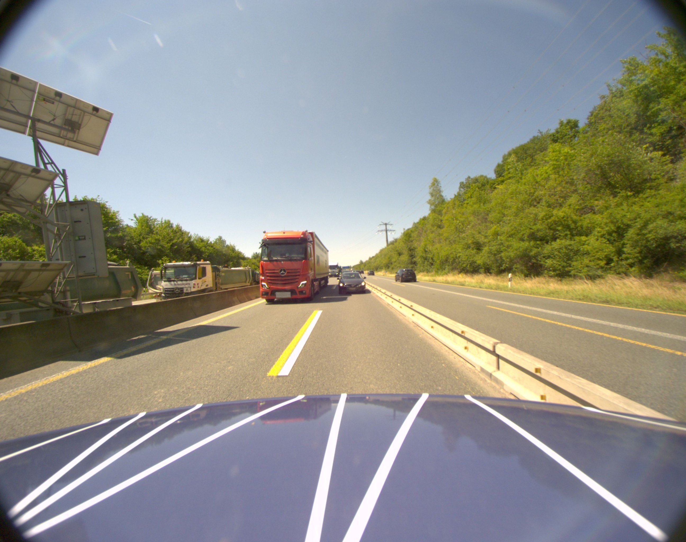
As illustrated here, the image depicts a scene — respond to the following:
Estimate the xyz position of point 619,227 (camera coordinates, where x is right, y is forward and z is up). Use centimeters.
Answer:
(1309, 1147, 219)

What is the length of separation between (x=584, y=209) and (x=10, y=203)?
26744 millimetres

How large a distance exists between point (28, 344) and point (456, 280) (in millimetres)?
24200

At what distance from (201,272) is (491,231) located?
23275mm

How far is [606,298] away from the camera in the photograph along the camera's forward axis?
29.9ft

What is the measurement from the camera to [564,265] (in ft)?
44.8

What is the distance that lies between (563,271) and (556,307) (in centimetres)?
722

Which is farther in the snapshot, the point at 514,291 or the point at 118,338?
the point at 514,291

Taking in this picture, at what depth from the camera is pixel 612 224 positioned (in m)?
11.9

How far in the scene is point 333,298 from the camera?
48.5 feet

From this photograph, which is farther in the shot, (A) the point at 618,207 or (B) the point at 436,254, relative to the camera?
(B) the point at 436,254

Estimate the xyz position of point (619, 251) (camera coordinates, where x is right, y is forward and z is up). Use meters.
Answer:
(13.22, 11.58, 1.08)

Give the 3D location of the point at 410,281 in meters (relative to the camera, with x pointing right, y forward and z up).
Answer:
(6.76, 24.58, -0.77)

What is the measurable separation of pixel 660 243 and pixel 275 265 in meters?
16.4

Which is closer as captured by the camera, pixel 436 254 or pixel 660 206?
pixel 660 206

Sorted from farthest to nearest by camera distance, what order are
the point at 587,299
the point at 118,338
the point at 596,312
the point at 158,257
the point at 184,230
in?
the point at 184,230
the point at 158,257
the point at 587,299
the point at 596,312
the point at 118,338

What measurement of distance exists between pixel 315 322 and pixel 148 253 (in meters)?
43.1

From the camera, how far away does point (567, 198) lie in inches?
655

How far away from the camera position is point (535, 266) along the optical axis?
1710 cm

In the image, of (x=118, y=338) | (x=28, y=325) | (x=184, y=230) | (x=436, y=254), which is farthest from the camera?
(x=184, y=230)

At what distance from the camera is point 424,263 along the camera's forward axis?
38.2 m

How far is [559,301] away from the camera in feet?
34.0

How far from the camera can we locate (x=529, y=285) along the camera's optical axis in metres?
14.2
